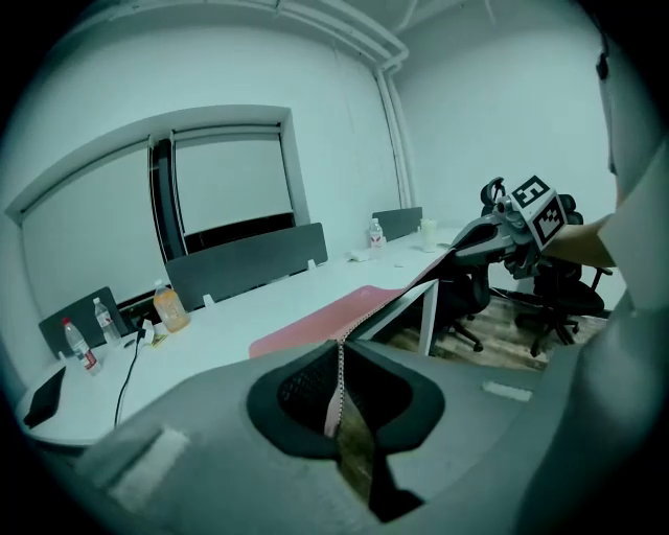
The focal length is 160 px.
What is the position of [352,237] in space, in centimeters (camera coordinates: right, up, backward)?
(11.5, 19.6, -111.5)

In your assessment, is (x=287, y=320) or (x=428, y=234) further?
(x=428, y=234)

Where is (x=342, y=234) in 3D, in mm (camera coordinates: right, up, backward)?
(38, 206, -1053)

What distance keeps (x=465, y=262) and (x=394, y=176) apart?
1514 millimetres

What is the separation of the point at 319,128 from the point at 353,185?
18.24 inches

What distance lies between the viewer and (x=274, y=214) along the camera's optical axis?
961 millimetres

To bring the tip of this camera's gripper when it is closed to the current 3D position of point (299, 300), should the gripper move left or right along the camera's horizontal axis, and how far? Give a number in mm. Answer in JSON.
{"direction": "left", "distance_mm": 142}

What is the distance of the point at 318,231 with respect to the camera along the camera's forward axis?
2.830ft

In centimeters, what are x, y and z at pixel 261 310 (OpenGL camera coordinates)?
(-26.3, -16.2, -51.3)

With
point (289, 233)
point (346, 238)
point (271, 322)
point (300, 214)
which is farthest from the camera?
point (346, 238)

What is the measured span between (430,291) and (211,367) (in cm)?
83.7

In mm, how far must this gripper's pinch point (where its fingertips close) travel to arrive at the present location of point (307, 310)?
395

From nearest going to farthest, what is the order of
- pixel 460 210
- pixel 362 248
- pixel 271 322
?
pixel 271 322 < pixel 362 248 < pixel 460 210

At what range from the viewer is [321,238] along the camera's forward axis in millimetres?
884

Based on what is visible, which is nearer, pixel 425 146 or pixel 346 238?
pixel 346 238

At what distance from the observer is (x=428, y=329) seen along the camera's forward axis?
73.7 centimetres

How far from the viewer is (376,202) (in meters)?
1.250

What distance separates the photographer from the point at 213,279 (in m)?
0.595

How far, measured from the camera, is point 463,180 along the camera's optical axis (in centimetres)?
116.4

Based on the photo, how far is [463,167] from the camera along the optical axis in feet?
3.670

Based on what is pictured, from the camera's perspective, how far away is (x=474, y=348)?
34.01 inches

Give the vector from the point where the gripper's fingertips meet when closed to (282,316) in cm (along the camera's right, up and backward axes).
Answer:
(-17.8, -10.8, -36.0)

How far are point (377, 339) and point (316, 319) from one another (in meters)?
1.025

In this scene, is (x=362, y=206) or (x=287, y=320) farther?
(x=362, y=206)

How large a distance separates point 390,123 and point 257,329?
2004 mm

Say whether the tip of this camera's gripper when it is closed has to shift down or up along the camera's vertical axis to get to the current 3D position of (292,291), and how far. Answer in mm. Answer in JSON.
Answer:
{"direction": "down", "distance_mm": 56}

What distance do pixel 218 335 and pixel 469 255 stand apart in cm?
63.9
